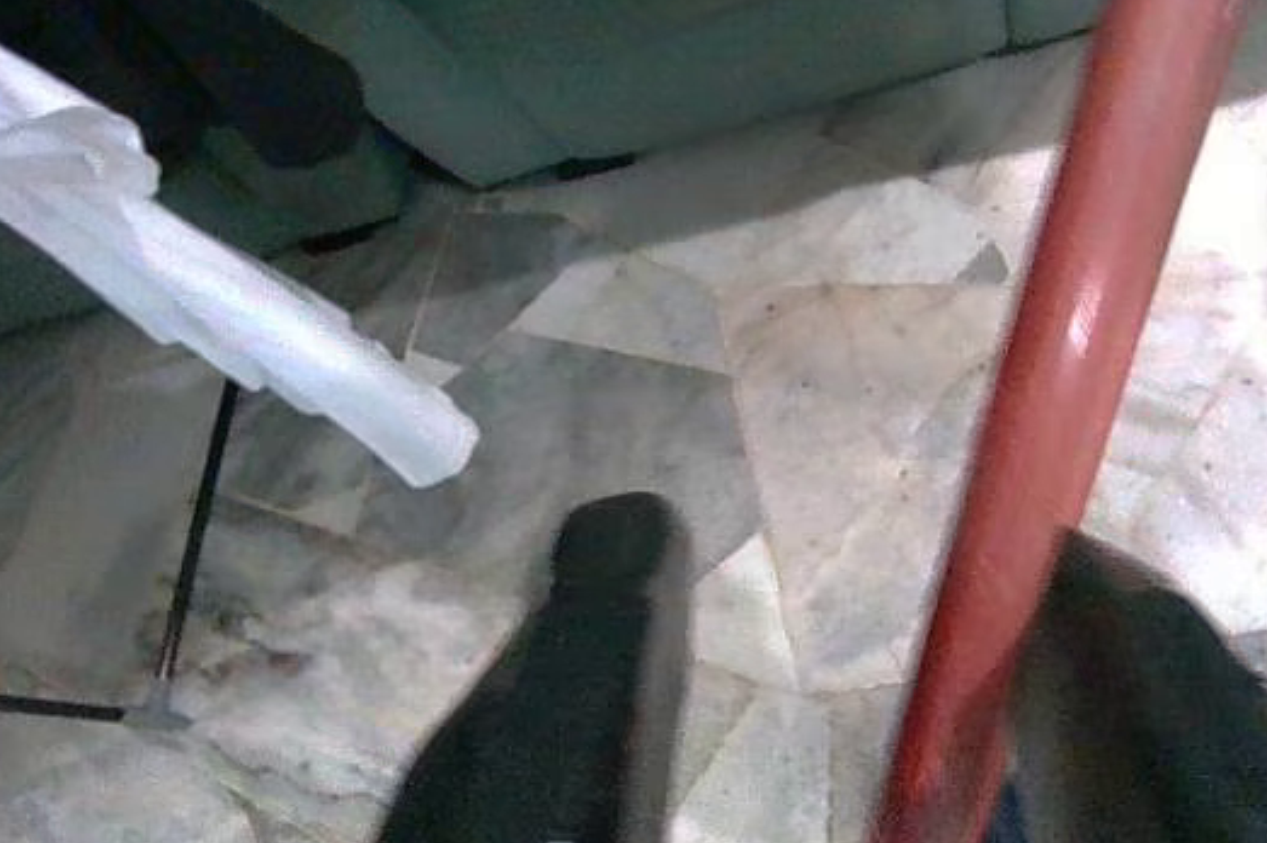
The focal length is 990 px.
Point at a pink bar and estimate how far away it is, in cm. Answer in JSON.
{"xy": [1055, 400], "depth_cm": 8.3}
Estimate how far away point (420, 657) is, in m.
1.055
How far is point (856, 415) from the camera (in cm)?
98.3
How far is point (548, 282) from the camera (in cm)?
118.5
